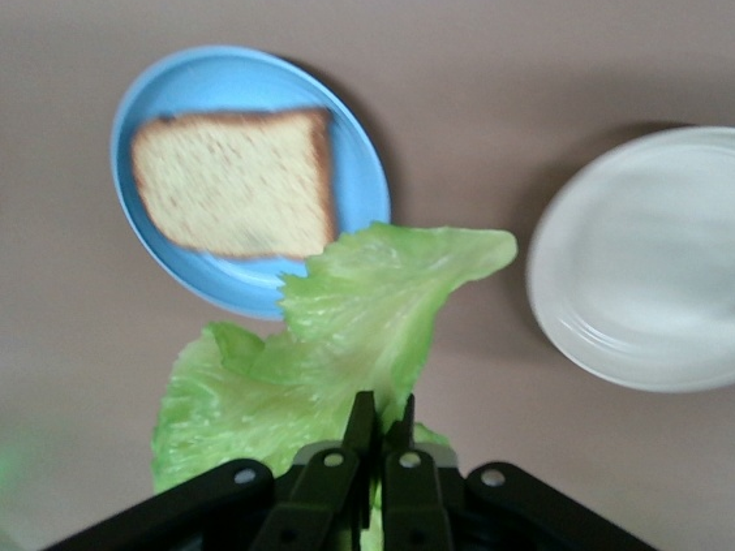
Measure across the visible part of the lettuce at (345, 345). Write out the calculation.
Real size ≈ 15.1 cm
Opposite edges: (153, 473), (511, 236)
Size in pixels = √((511 - 153)² + (473 - 236)²) = 429 px
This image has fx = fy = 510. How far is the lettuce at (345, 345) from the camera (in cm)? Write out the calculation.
Distance = focal length × real size / size in pixels = 510 × 15.1 / 429 = 18.0 cm
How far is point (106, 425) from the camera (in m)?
0.52
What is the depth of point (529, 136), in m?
0.33
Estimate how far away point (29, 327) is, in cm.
47.4
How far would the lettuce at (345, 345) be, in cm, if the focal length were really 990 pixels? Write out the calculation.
Distance = focal length × real size / size in pixels = 990 × 15.1 / 429 = 34.8 cm
